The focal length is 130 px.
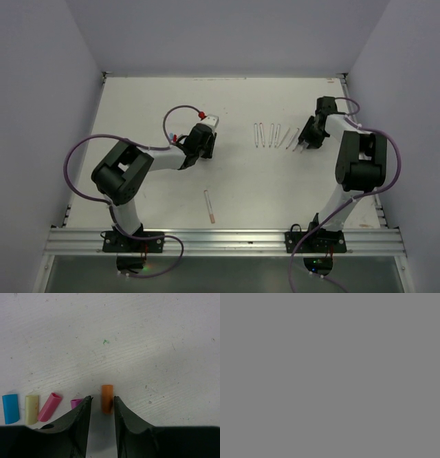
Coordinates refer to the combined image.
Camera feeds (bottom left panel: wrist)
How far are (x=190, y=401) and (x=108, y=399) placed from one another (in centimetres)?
9.8

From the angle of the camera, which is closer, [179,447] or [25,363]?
[179,447]

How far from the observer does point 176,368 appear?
158 millimetres

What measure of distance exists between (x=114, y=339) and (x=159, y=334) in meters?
0.05

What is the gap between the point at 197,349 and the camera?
16.0 cm

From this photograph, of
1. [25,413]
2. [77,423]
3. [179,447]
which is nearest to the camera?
[179,447]

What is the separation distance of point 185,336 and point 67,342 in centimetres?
13.9

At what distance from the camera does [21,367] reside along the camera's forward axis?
14.7 centimetres

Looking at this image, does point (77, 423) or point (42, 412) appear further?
point (42, 412)

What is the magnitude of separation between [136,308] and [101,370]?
0.08 m

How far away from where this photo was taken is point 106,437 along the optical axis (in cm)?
15.2

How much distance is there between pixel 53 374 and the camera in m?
0.15

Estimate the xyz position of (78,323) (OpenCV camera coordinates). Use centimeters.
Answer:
(-3.8, -6.0, 15.1)

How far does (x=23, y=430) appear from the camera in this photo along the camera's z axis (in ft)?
0.11

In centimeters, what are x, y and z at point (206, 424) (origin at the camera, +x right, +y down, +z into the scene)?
(11.4, 5.7, 15.9)

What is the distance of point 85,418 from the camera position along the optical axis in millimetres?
106

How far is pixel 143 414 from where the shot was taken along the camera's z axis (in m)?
0.15

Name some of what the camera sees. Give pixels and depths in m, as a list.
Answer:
- orange pen cap [107,398]: 0.147 m
